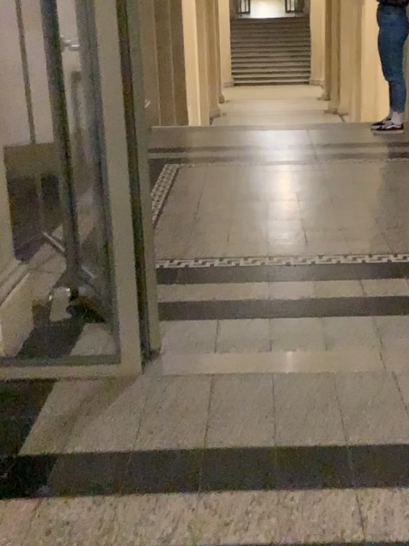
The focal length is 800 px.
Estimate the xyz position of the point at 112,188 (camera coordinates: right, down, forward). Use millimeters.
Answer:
(-297, -273, 2615)

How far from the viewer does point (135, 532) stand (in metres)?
1.99

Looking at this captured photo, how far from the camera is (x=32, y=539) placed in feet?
6.53

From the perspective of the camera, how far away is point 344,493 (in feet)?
6.80

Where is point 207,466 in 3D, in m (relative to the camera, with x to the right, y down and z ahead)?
(0.01, 0.52, 2.22)

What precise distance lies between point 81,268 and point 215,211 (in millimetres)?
1199

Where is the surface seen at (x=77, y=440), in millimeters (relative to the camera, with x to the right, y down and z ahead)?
(-358, 474, 2391)

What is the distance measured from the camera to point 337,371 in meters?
2.71

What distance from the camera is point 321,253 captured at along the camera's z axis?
3.84 metres

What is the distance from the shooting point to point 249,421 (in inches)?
96.1

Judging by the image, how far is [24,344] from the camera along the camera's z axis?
9.84 feet

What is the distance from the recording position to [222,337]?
9.84 feet

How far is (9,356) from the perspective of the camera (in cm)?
288
